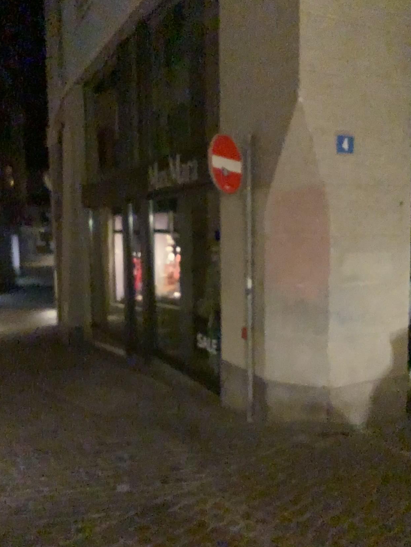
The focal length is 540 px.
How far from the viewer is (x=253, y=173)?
5.00 metres

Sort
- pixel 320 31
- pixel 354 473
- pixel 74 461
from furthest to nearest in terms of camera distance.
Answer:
1. pixel 320 31
2. pixel 74 461
3. pixel 354 473

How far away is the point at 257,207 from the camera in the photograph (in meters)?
4.90

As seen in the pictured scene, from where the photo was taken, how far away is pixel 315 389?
4.75m

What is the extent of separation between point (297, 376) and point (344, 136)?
214 centimetres

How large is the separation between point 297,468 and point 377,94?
3.19 m

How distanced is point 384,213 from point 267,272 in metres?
1.17

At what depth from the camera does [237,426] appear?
15.9 feet

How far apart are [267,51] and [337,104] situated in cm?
74

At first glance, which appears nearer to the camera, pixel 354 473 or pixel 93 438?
pixel 354 473

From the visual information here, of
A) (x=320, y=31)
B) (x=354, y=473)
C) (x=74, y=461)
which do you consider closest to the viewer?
(x=354, y=473)

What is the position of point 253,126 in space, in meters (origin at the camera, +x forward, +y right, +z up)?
(4.90, 0.43, 1.33)

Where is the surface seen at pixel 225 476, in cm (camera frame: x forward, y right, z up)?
(378, 14, -143)

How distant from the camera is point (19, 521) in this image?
10.3 ft

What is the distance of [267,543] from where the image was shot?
2925mm

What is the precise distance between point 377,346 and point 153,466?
2295mm

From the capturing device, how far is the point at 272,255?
16.0 feet

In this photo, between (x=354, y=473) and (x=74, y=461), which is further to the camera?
(x=74, y=461)

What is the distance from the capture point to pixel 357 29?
4531 mm

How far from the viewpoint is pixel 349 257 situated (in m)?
4.75

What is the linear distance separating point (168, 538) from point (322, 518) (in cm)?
95

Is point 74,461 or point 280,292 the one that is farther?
point 280,292

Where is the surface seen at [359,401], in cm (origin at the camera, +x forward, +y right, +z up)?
(478, 137, -114)
